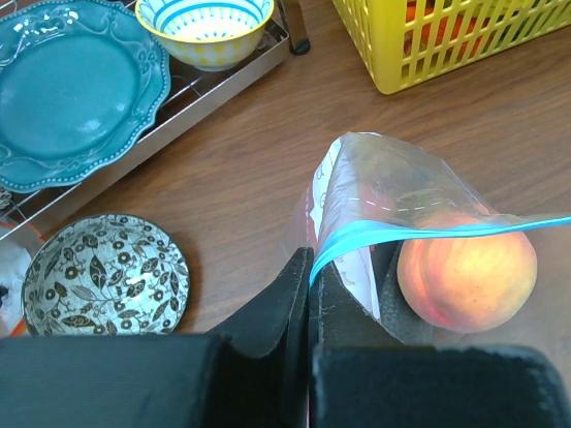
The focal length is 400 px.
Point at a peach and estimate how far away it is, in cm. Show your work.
Location: (467, 285)
Edge pixels: (400, 289), (535, 279)
Size in the image = √((535 - 400)² + (289 - 279)²) = 135 px
Real size ≈ 7.9 cm
Distance = focal length · real size / size in the image = 400 · 7.9 / 135 = 23.4 cm
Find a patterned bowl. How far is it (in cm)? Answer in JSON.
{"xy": [208, 17], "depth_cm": 40.6}
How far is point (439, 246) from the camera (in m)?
0.231
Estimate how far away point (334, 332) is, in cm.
8.0
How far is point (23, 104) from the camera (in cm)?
37.3
